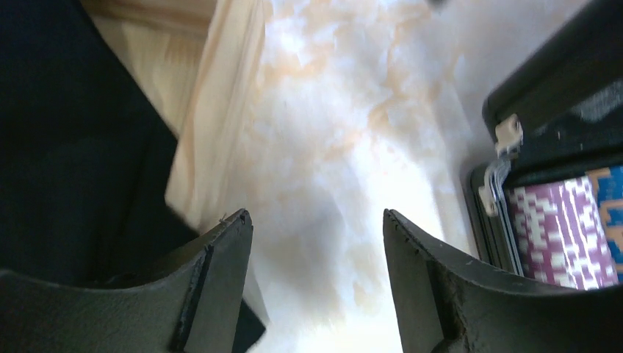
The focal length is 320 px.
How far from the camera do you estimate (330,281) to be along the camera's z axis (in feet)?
0.582

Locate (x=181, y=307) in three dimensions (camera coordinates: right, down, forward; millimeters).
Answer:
(-31, 30, 73)

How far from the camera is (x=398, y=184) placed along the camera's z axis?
0.188 m

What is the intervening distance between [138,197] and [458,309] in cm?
14.7

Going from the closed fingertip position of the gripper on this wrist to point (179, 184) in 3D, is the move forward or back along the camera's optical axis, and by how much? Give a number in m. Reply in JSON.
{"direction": "back", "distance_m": 0.026}

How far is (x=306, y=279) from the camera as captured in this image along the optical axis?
0.577ft

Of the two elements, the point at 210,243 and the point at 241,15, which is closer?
the point at 210,243

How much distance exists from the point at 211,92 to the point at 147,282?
8.7 centimetres

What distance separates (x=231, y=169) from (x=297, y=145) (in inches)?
1.55

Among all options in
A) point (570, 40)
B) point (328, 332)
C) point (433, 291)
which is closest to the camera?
point (433, 291)

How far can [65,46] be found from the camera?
117 millimetres

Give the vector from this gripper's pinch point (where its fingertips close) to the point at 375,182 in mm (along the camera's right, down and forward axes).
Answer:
(34, -16, 37)

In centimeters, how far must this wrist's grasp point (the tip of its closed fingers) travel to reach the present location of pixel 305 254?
3.8

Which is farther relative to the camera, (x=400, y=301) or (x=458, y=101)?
(x=458, y=101)

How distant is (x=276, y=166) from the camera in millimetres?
180

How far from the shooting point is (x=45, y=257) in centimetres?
14.5

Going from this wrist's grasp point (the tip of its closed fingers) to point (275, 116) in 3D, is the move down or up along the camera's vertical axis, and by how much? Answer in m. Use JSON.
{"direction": "up", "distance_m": 0.054}

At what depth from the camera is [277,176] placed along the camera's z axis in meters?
0.180

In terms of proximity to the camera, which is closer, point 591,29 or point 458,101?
point 591,29

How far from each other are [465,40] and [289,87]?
119 mm

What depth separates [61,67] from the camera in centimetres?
11.7

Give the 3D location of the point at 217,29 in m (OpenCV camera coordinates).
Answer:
(-0.042, -0.062, 0.133)

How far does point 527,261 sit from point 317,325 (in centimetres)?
11.4

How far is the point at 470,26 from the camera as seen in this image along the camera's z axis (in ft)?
0.670

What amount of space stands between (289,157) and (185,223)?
2.86 inches

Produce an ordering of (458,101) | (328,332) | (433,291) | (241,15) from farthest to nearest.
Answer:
(458,101), (328,332), (241,15), (433,291)

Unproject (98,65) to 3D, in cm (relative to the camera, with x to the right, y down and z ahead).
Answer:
(-9.1, -4.7, 13.1)
